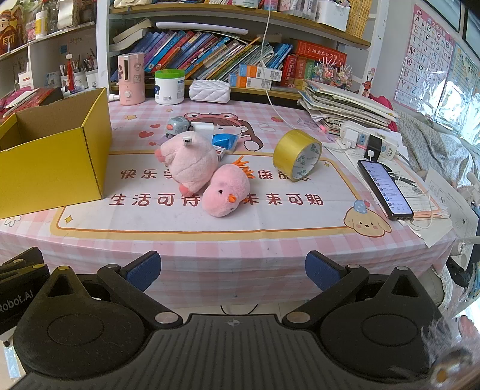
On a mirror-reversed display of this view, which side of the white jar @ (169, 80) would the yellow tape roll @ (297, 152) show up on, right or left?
left
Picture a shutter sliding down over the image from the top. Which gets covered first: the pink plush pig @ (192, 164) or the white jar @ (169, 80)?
the white jar
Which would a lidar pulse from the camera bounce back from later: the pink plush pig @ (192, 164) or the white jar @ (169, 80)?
the white jar
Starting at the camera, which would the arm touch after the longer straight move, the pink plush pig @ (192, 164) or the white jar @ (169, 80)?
the white jar
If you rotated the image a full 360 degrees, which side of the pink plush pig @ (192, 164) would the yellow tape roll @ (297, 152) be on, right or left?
right
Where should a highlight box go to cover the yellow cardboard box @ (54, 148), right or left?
left
